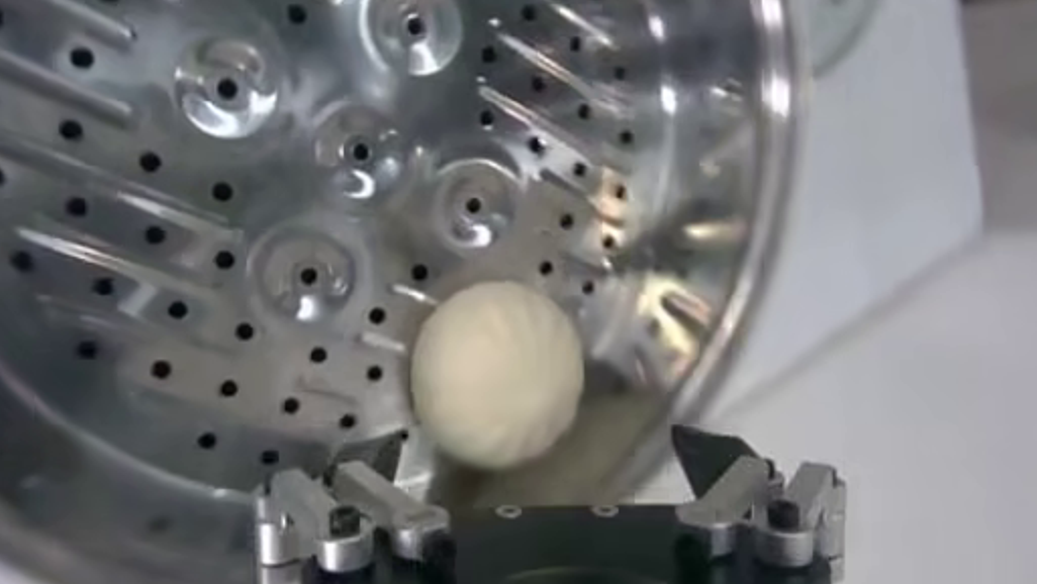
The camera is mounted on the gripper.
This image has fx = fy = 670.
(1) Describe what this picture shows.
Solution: An open two-jawed gripper is near a round, cream-coloured bun-like item in a shiny metal steamer with many holes, set on a pale surface.
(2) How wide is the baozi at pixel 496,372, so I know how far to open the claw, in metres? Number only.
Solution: 0.07
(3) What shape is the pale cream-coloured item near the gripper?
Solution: Round, like a ball
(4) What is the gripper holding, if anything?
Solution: Nothing, its jaws are open
